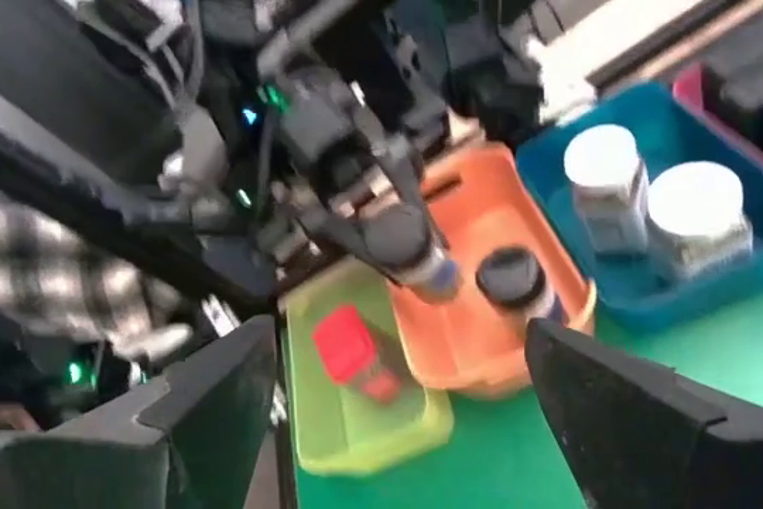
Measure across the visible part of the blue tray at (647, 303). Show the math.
True size ≈ 18.8 cm
Opposite edges: (608, 100), (735, 299)
Apparent size = √((735 - 608)² + (299 - 100)²) = 236 px
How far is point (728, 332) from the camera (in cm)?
31.3
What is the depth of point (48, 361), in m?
0.540
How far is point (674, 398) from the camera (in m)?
0.067
